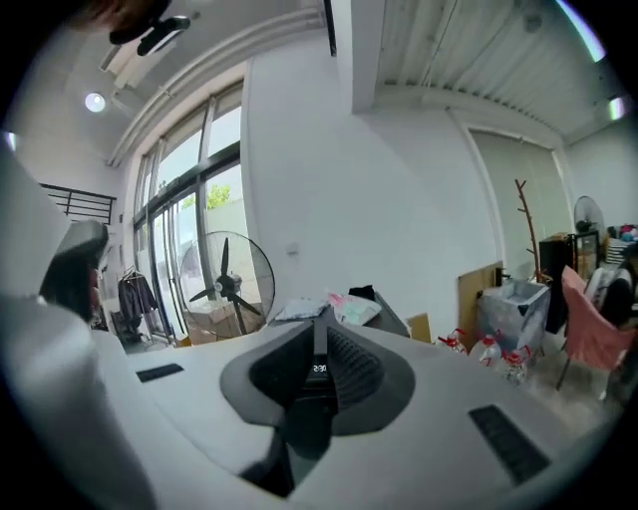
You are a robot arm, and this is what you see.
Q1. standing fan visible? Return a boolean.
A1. True

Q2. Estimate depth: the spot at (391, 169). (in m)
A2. Relative to the camera, the spot at (391, 169) sits at a depth of 1.30m.

